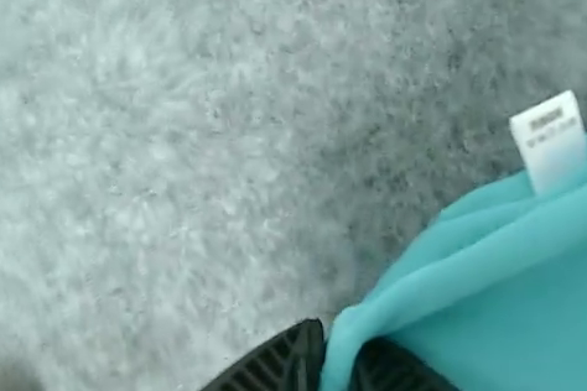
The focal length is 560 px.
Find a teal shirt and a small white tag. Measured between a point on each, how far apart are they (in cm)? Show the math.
Teal shirt: at (585, 319), depth ≈ 12.3 cm
Small white tag: at (547, 137), depth ≈ 12.3 cm
Offset across the image ≈ 4.1 cm
Depth offset = 12.3 - 12.3 = 0.0 cm
Distance = √(offset across the image² + depth offset²) = √(4.1² + 0.0²) = 4.1 cm
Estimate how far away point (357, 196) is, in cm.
14.0
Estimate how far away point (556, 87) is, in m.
0.13
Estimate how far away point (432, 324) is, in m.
0.13
